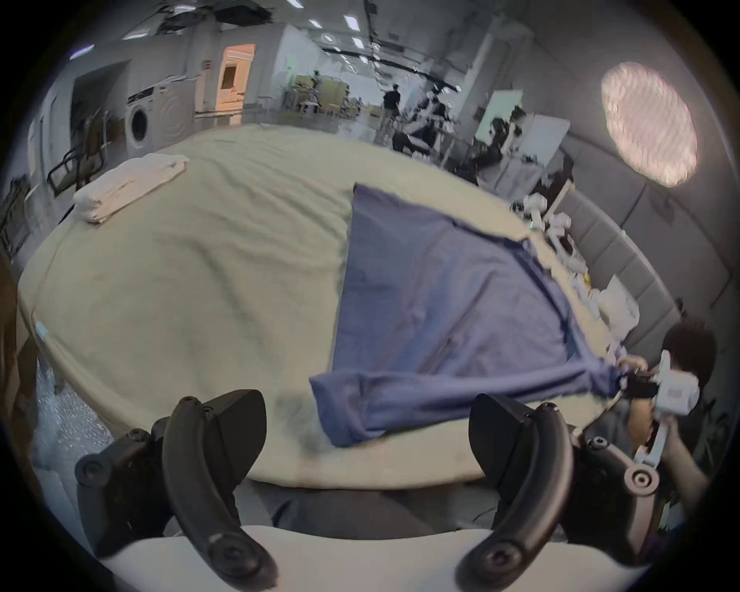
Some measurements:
<question>Camera-to-point at (x=496, y=198) range, in millimetres?</question>
<answer>1055</answer>
<question>the depth at the point at (x=417, y=242), in millimetres?</question>
<answer>338</answer>
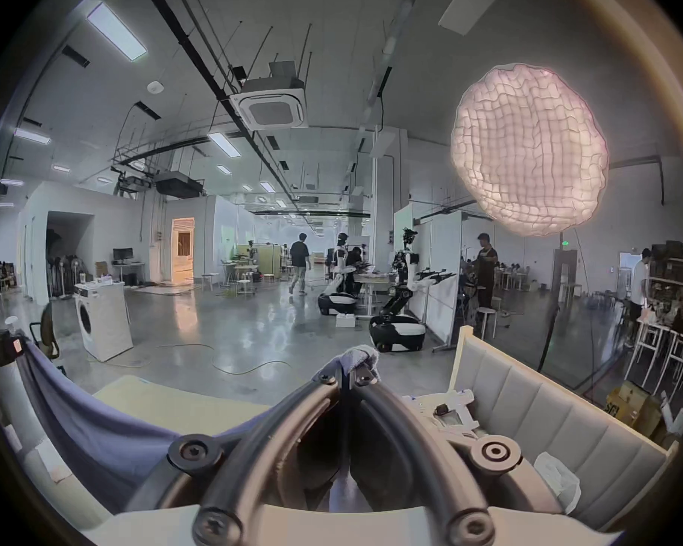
<question>Camera-to-point at (x=376, y=334) range, in millimetres?</question>
<answer>2541</answer>
<question>the depth at the point at (x=438, y=235), in millimetres?</question>
<answer>2913</answer>
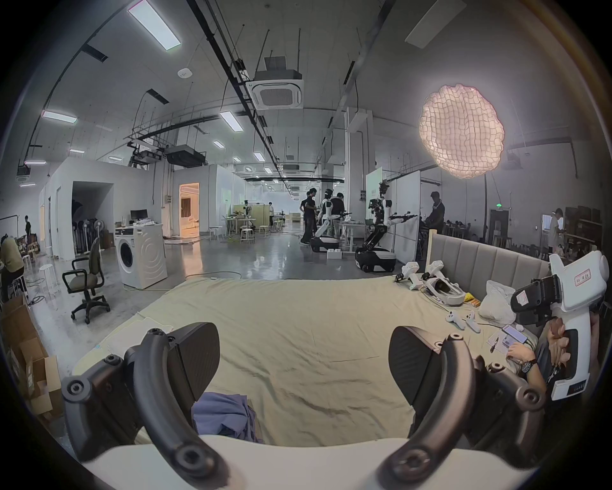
<question>Camera-to-point at (x=433, y=122) range, in millimetres?</question>
<answer>1075</answer>
<question>the depth at the point at (x=243, y=220), in millimetres?</question>
<answer>6675</answer>
